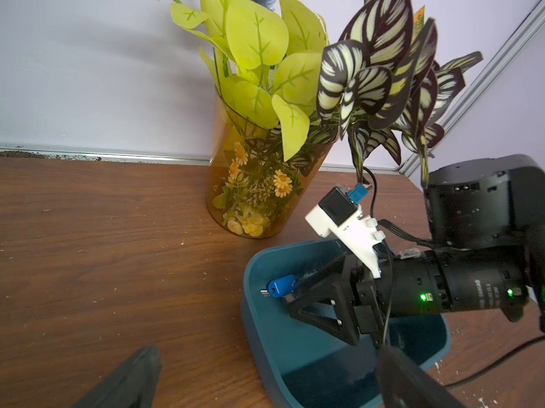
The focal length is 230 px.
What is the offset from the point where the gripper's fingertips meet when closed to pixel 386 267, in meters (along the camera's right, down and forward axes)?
(0.112, 0.001, 0.128)

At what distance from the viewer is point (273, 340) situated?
0.258 meters

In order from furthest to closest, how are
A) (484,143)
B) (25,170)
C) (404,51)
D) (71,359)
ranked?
(484,143) > (25,170) > (71,359) > (404,51)

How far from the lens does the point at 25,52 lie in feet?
0.889

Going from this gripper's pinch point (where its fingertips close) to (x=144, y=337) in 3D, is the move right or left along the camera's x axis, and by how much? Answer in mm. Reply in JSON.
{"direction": "left", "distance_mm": 125}

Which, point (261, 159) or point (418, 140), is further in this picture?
point (261, 159)

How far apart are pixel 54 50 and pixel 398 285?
0.460 metres

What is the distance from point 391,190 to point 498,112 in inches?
11.22

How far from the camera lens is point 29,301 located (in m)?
0.207

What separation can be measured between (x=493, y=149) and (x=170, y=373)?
0.806m

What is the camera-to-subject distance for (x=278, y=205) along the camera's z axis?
318mm

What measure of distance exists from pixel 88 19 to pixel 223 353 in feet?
1.286

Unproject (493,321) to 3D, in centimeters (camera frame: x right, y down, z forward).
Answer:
(39.9, 20.0, 42.1)

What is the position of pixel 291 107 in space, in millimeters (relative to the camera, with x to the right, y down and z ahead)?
(14, -69, 182)

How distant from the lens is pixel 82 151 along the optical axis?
364 mm

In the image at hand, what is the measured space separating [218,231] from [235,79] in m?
0.199

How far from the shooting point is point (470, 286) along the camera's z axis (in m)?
0.187

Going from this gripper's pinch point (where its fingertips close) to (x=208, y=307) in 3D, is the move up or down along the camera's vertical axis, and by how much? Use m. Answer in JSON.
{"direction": "down", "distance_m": 0.059}

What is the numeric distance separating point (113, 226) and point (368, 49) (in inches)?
12.89

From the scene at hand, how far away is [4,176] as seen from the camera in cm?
28.9

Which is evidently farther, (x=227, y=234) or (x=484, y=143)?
(x=484, y=143)

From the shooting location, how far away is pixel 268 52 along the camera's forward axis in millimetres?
190

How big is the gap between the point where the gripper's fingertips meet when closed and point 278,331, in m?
0.196

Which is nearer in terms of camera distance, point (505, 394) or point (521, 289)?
point (521, 289)

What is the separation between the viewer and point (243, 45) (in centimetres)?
18.7

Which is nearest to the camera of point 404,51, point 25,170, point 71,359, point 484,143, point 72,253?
point 404,51

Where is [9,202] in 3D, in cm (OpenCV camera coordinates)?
(-32.3, -0.2, 26.7)
